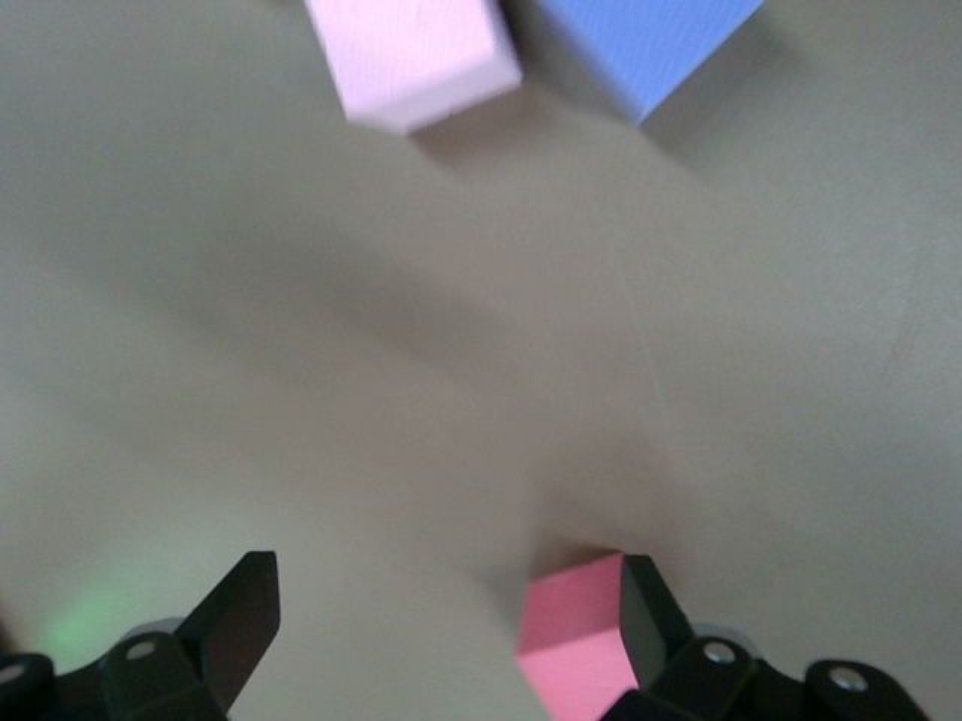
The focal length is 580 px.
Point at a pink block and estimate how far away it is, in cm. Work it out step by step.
Pixel: (412, 60)
Opposite edges: (329, 66), (517, 66)
Size in pixels = 517 − 329 = 188 px
Real size ≈ 7.1 cm
Distance from the camera = focal length × real size / size in pixels = 580 × 7.1 / 188 = 21.9 cm
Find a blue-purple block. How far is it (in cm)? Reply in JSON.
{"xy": [639, 45], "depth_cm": 19.2}
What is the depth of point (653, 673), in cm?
12.0
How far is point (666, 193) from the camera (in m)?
0.259
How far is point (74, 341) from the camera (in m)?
0.347
